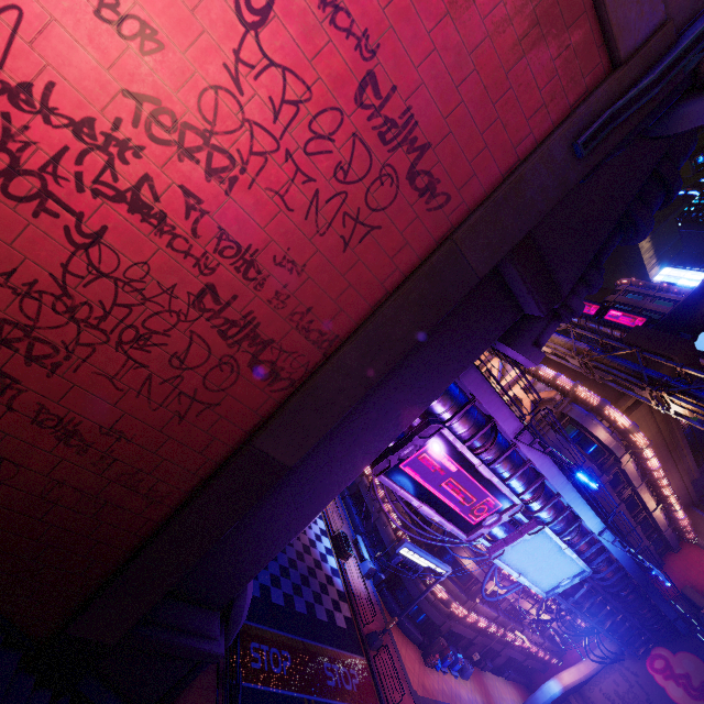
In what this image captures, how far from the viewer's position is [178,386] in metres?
7.16

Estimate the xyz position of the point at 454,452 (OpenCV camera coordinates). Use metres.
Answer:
(3.76, 3.68, 12.88)

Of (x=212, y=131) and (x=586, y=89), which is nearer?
(x=212, y=131)

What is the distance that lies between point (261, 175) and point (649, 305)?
77.8m

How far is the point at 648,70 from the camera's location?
293 inches

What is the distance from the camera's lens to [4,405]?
249 inches

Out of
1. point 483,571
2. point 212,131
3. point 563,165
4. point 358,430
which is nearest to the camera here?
point 212,131

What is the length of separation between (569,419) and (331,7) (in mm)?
29959

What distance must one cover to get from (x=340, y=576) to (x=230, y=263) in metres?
27.3

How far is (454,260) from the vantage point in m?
7.68

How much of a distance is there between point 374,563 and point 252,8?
34518 millimetres

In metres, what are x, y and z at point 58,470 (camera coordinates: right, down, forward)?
(-5.86, 2.36, 7.04)

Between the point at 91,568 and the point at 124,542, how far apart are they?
0.93 meters

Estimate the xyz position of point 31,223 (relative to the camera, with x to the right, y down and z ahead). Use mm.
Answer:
(-5024, -2008, 5516)

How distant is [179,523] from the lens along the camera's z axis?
7980 mm

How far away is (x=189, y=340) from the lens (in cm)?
689

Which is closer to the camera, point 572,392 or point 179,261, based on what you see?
point 179,261

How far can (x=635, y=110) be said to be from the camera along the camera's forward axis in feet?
25.2

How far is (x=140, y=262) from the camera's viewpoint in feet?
20.2

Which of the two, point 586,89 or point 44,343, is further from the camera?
point 586,89

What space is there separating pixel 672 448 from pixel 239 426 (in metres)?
39.0

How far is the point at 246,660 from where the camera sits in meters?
15.8

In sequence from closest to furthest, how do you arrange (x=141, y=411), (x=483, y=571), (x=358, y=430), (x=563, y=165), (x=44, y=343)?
(x=44, y=343) → (x=141, y=411) → (x=563, y=165) → (x=358, y=430) → (x=483, y=571)
